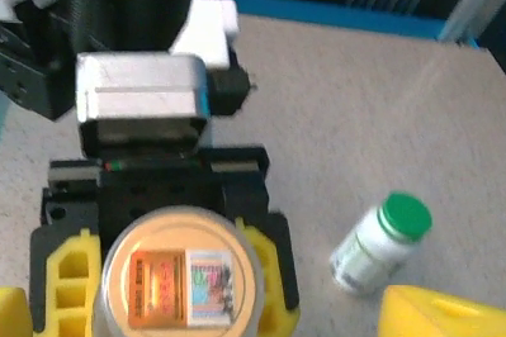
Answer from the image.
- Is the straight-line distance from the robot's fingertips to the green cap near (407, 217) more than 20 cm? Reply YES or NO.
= YES
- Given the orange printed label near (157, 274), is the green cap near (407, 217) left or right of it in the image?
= right
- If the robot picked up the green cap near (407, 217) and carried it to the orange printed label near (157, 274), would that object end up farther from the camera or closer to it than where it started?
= closer
